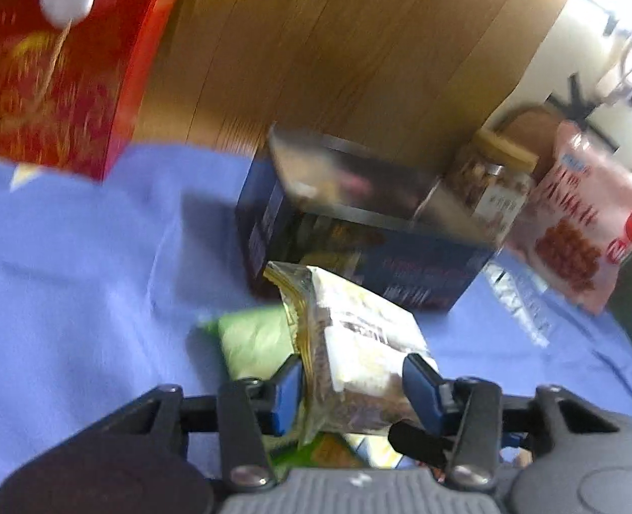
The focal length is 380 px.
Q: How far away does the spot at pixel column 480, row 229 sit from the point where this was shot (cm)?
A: 33.0 cm
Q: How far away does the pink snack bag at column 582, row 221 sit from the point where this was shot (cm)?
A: 44.1 cm
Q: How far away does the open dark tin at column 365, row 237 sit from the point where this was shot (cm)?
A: 25.4 cm
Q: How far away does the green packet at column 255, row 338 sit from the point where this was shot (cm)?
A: 20.8 cm
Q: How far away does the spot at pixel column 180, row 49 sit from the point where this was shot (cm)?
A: 33.7 cm
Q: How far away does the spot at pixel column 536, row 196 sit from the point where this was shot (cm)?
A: 49.6 cm
